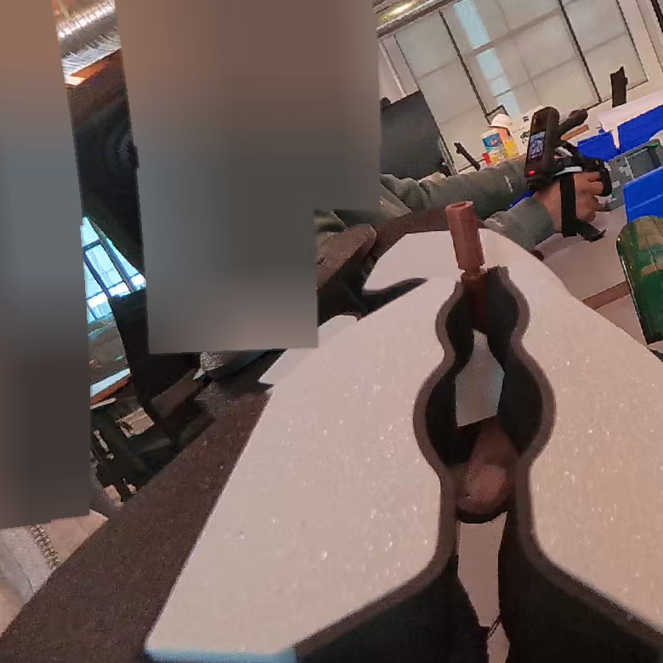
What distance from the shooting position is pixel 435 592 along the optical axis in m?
0.07

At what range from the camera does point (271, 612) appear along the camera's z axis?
70 millimetres

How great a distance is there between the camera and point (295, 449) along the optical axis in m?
0.09

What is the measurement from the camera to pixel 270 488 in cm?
8.4

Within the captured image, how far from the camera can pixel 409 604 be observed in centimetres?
6.8

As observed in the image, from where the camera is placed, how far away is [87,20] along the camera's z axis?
4961 mm
